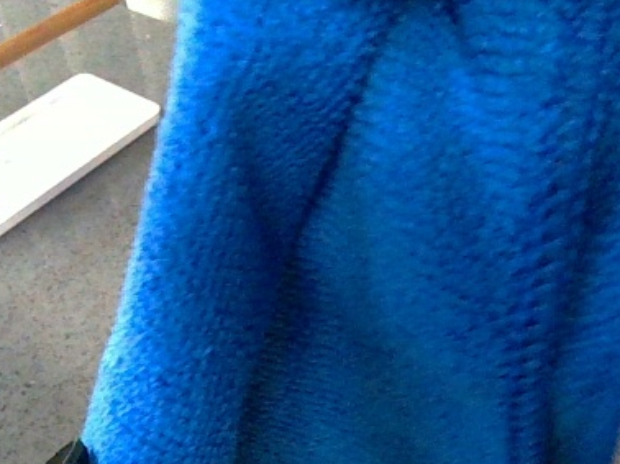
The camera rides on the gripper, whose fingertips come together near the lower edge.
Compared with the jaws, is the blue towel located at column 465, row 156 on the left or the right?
Right.
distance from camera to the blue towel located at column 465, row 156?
7.3 cm.
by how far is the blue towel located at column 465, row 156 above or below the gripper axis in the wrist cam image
4.9 cm up.
